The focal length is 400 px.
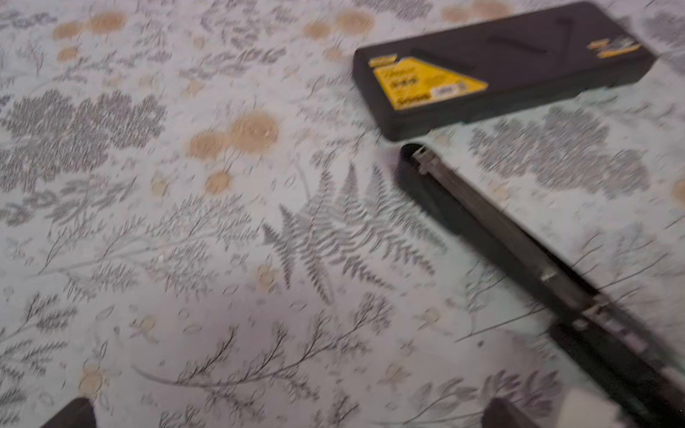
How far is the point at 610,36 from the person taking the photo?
378 millimetres

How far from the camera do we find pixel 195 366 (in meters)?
0.23

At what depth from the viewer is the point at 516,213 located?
0.30 meters

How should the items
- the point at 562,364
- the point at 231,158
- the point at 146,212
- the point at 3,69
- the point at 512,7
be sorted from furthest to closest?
the point at 512,7 > the point at 3,69 > the point at 231,158 > the point at 146,212 > the point at 562,364

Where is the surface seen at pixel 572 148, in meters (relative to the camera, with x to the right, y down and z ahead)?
(0.181, -0.050, 0.341)

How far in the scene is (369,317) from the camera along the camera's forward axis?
255 mm

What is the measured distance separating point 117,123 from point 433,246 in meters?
0.27

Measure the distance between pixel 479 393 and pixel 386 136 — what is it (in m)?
0.18

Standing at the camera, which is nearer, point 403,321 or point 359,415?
point 359,415

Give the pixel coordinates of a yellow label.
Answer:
[423,82]

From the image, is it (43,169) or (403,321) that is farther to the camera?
(43,169)

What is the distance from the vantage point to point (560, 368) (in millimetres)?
253

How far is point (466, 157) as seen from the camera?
0.33m

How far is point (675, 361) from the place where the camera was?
0.23 metres

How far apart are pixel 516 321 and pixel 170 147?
27.4 cm

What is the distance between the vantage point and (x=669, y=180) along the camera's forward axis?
0.33 m

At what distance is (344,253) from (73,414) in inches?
7.91

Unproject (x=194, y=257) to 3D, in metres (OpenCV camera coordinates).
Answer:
(-0.103, 0.028, 0.262)
